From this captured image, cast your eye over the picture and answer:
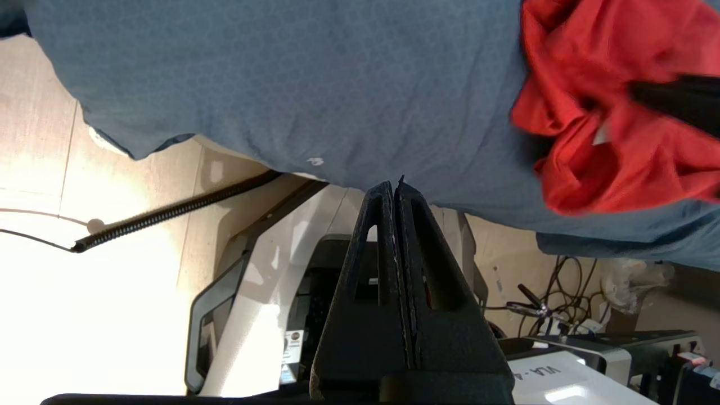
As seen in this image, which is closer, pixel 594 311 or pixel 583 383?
pixel 583 383

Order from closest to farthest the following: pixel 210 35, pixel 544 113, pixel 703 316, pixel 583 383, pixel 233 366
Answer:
1. pixel 210 35
2. pixel 544 113
3. pixel 583 383
4. pixel 233 366
5. pixel 703 316

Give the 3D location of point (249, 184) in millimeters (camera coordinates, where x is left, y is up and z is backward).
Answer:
(218, 45, -720)

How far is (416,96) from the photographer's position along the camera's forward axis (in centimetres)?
24.1

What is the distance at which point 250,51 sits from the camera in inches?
7.50

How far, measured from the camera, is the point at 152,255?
2.198 feet

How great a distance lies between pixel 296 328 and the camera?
595mm

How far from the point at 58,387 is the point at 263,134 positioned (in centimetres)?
73.7

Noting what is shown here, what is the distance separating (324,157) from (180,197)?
19.07 inches

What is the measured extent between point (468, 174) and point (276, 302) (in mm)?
358

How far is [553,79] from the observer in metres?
0.24

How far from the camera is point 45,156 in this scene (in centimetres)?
57.4

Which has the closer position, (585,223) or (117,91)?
(117,91)

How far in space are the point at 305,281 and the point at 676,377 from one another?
1.730 ft

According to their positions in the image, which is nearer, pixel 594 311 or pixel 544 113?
pixel 544 113

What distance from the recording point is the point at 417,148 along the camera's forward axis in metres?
0.28

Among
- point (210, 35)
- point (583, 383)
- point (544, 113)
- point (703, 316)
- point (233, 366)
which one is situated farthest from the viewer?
point (703, 316)

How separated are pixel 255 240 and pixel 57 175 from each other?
1.173 ft

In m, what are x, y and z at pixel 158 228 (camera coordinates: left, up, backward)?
(0.368, -0.040, -0.665)

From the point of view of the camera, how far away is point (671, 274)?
4.020ft

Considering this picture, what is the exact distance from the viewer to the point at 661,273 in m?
1.23

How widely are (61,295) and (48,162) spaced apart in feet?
0.74

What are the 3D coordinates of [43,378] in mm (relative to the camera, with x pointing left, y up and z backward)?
(555, -301, -633)
